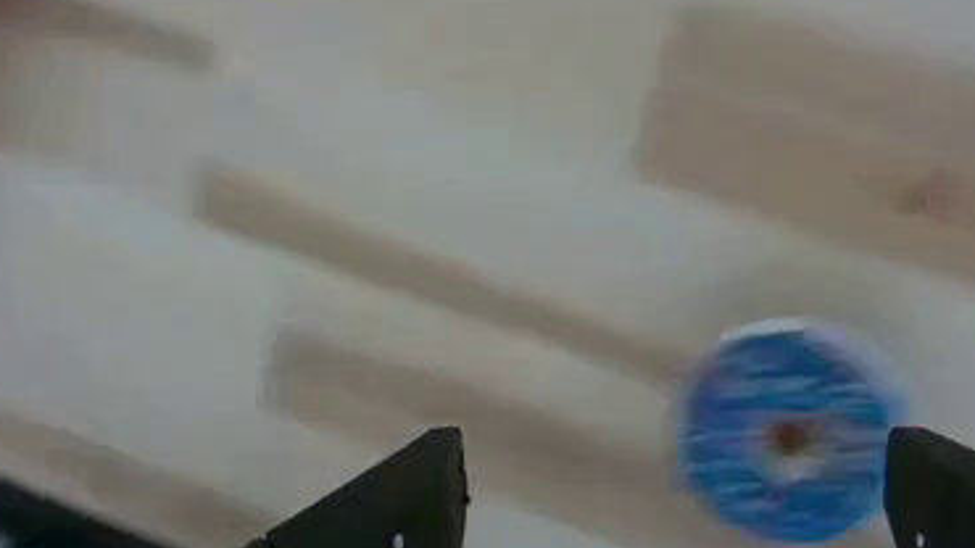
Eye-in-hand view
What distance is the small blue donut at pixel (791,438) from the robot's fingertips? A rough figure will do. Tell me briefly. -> 73mm, roughly.
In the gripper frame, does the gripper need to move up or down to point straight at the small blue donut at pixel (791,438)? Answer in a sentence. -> It's down.
